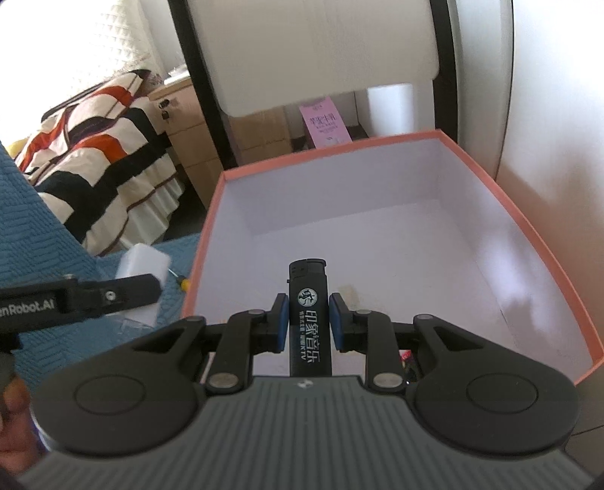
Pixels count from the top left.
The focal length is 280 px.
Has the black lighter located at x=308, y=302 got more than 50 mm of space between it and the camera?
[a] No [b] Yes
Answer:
[b] Yes
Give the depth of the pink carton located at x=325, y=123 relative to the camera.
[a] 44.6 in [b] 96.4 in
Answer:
[a] 44.6 in
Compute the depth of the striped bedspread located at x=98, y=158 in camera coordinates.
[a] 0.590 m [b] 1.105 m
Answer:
[a] 0.590 m
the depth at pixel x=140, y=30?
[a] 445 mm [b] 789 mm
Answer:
[b] 789 mm
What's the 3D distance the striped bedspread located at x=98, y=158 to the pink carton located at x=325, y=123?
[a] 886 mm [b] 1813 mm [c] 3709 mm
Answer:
[a] 886 mm
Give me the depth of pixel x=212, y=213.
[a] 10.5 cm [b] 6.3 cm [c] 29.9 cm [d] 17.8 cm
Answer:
[c] 29.9 cm
